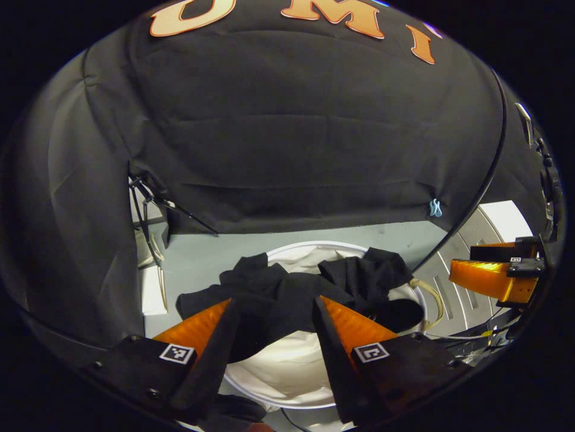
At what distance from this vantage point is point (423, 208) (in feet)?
3.697

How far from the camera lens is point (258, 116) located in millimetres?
546

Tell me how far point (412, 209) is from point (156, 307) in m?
1.551

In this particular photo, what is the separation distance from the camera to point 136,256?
59.1cm

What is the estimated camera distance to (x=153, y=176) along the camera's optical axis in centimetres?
62.6

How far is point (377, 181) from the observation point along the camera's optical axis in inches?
32.93

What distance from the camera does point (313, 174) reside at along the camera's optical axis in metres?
0.787

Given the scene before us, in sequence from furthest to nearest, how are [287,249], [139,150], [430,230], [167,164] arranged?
[430,230], [167,164], [139,150], [287,249]

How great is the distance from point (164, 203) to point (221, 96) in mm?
545

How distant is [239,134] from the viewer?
587 millimetres

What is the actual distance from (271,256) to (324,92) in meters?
0.597

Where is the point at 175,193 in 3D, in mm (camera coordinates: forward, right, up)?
(740, -495, 116)

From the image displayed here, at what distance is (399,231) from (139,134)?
4.832ft

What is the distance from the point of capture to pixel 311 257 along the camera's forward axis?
44.2 centimetres

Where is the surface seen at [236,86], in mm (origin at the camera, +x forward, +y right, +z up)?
(442, -146, 448)

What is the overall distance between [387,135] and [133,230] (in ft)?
3.597

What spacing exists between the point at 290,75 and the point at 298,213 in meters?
0.723

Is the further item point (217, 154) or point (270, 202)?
point (270, 202)

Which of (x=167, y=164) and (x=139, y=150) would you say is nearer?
(x=139, y=150)

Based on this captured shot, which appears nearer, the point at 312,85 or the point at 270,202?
the point at 312,85

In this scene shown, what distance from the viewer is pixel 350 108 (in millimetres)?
558

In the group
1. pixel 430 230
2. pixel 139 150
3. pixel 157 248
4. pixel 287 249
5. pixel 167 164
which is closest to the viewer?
pixel 287 249

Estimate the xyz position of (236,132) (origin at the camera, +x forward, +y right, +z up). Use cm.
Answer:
(57.8, -16.9, 32.1)
